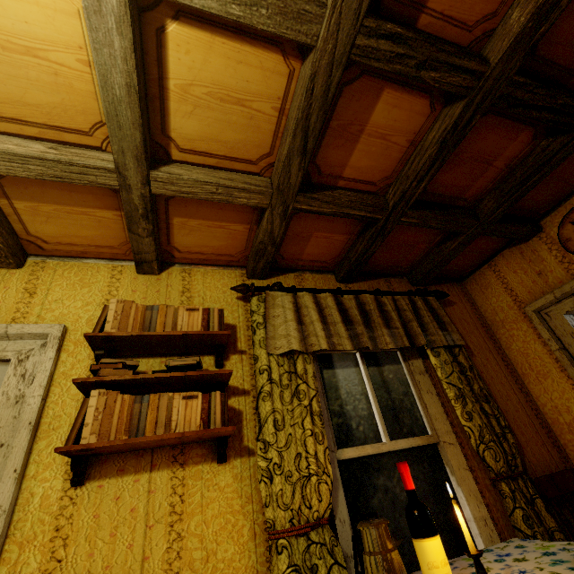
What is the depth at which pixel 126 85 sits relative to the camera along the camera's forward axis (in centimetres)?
118

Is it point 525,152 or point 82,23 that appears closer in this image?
point 82,23

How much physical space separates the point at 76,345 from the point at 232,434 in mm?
1095

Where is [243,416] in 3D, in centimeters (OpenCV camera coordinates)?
(-27, 81, 179)

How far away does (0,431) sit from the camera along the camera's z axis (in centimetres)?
143

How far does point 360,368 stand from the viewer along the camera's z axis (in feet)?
7.52

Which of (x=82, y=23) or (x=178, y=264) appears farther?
(x=178, y=264)

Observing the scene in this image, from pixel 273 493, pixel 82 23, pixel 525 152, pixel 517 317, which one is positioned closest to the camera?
pixel 82 23

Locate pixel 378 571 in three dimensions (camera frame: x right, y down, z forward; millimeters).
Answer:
(358, 1120, 1129)

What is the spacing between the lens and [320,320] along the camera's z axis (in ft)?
6.93

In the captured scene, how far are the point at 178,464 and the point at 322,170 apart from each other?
1.90 meters

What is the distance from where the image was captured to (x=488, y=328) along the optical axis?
2918mm

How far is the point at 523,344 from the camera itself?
8.68 feet

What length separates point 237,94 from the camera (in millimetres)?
1385

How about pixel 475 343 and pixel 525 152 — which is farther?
pixel 475 343

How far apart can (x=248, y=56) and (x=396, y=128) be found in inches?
35.3

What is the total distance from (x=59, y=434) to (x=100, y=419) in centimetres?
33

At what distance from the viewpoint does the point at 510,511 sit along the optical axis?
178 cm

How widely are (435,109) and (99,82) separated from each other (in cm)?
166

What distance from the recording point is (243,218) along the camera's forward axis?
2027mm

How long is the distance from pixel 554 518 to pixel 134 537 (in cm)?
250

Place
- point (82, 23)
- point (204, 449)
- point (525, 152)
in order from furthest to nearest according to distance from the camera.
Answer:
point (525, 152) > point (204, 449) > point (82, 23)

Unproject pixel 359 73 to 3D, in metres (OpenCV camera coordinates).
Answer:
(0.35, -1.04, 1.39)
